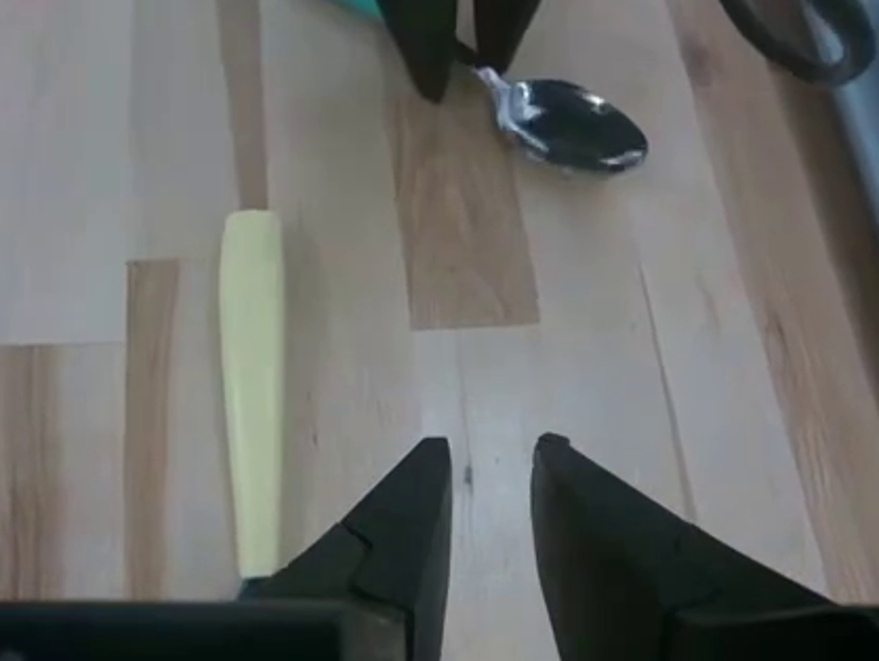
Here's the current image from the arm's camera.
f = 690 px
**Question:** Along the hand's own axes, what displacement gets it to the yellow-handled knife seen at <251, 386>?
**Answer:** 6.1 centimeters left; 2.5 centimeters down; 8.5 centimeters forward

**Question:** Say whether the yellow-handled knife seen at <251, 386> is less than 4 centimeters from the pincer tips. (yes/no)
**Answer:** No

